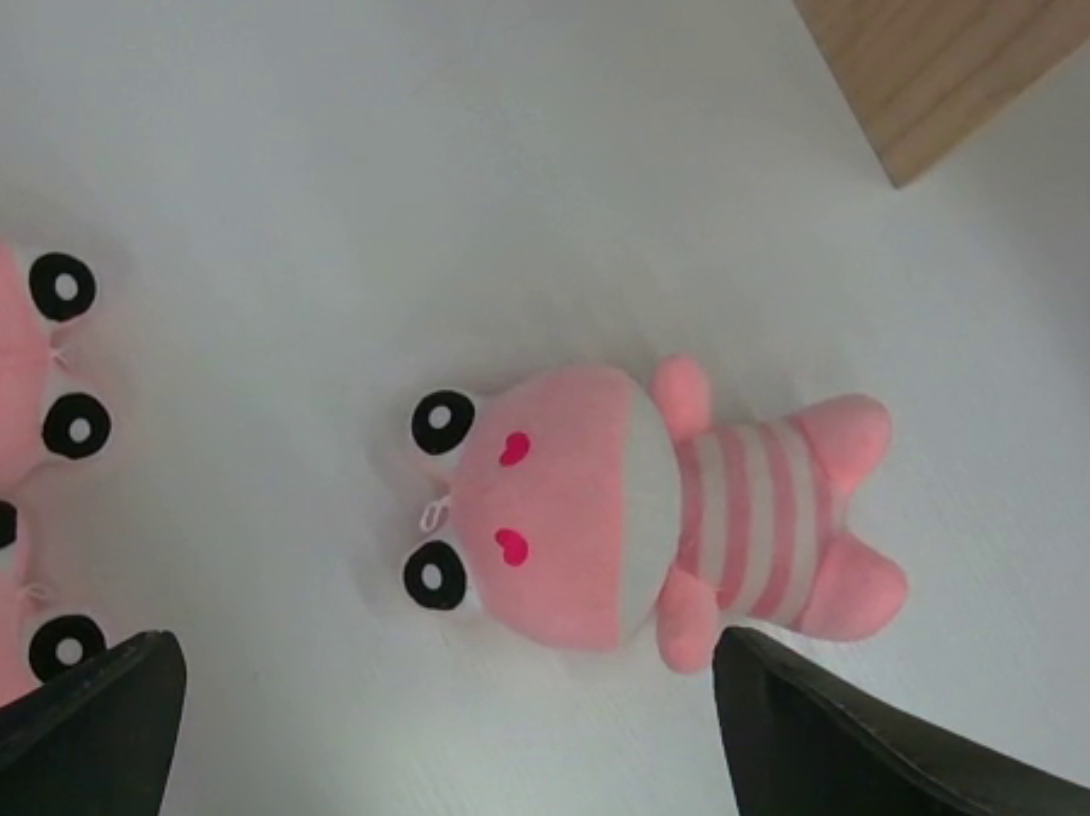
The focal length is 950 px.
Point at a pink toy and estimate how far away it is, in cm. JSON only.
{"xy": [601, 509], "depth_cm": 35.7}
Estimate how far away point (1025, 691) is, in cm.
45.1
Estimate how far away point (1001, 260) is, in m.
0.47
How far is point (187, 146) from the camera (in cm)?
44.2
